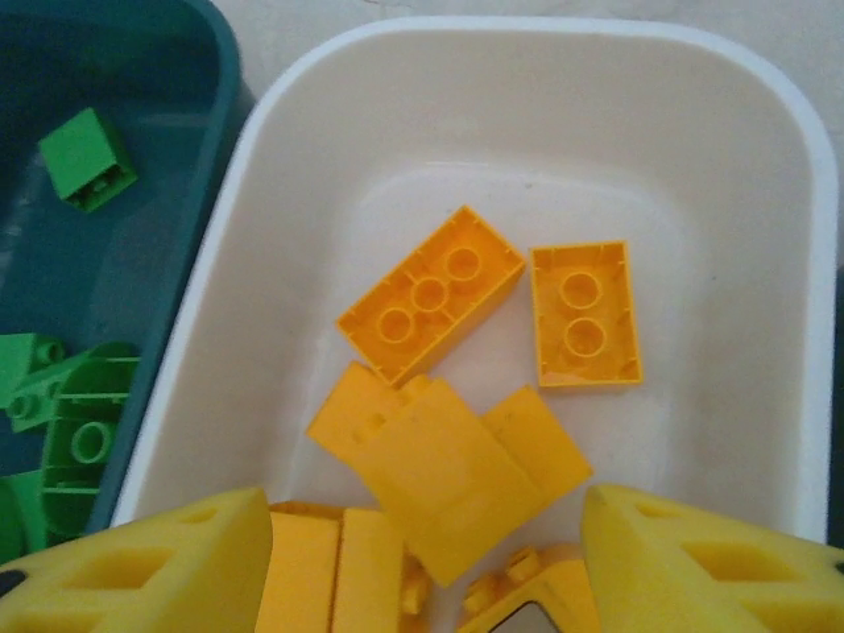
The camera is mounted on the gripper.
distance left right from fingers to the white container near (654, 137)?
Right 74 millimeters.
How far from the tips of my gripper is the orange lego near (450, 284)?
98 millimeters.
Calculate the tool-frame translation, excluding approach, that aligns the gripper with the green lego near (86, 158).
Left 154 millimeters, up 34 millimeters.
If I'm looking through this camera, how far away is the white container near (654, 137)?
164 millimeters.
